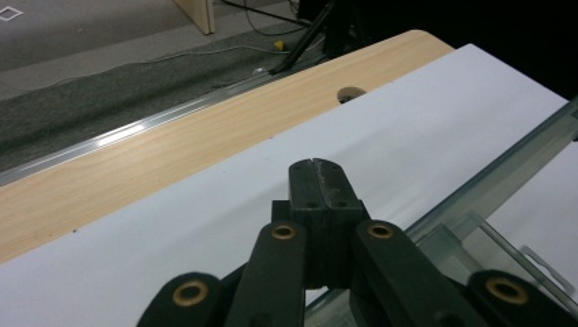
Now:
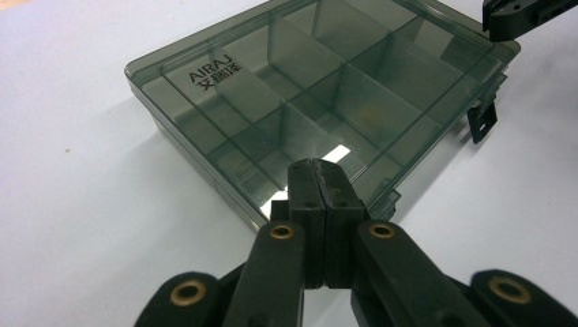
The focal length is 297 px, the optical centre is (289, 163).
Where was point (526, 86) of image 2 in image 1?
out of view
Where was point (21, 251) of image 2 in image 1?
out of view
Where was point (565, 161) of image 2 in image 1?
out of view
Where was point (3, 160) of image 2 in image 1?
out of view
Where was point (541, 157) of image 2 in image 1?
out of view
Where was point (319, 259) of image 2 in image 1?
on the gripper
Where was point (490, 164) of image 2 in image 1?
out of view
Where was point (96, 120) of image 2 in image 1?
out of view
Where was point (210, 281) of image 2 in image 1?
on the gripper
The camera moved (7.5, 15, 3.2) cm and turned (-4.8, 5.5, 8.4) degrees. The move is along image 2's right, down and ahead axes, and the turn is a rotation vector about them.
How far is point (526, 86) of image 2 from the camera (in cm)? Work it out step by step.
In image 1: out of view, so can't triangulate
Depth by eye ~ 24.1 cm
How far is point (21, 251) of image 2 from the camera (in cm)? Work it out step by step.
In image 1: out of view, so can't triangulate
Depth by eye ~ 14.0 cm
